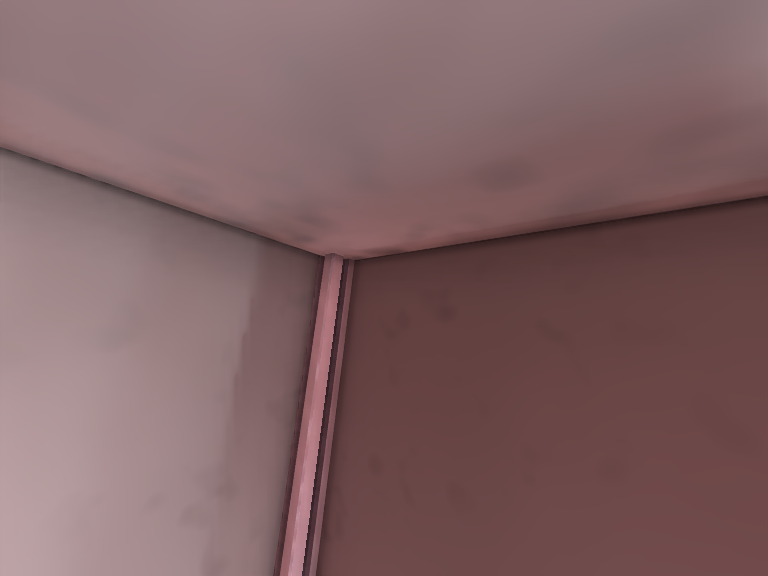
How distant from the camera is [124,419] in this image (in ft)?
0.558

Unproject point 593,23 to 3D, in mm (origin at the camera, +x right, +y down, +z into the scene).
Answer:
(45, -57, 65)

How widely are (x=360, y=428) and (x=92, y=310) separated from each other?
184 mm

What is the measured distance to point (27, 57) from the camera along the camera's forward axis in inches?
3.50

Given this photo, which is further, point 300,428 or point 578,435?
point 300,428

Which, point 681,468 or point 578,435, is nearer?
point 681,468

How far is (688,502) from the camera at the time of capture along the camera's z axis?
11.6cm

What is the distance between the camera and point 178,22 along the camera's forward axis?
0.242 feet

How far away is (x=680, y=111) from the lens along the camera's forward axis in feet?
0.276

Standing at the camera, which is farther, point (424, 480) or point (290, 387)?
point (290, 387)

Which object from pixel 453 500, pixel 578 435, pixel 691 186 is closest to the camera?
pixel 691 186

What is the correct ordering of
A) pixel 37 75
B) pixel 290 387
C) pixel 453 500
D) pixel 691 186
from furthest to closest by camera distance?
pixel 290 387 → pixel 453 500 → pixel 691 186 → pixel 37 75

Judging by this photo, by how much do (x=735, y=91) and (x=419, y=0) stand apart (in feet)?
0.275

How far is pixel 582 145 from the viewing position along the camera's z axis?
0.101m

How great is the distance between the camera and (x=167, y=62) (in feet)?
0.281

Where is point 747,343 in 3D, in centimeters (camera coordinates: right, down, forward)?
(13.8, 2.1, 11.4)

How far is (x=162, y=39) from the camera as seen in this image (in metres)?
0.079

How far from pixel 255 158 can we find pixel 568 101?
116 millimetres

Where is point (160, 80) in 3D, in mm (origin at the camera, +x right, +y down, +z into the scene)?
(-69, -64, 92)

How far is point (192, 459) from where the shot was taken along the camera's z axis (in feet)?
0.635

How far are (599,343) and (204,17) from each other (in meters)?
0.187

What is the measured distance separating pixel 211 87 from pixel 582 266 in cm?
17.6

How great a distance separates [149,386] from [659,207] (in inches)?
11.16
